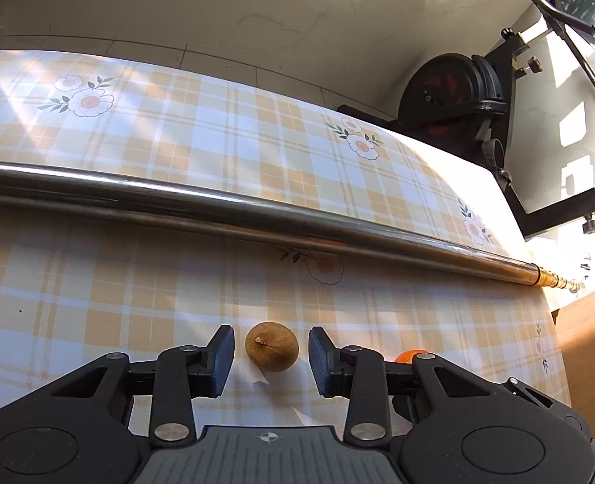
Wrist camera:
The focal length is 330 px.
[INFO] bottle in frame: NO
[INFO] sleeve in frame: NO
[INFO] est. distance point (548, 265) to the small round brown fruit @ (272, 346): 60.7cm
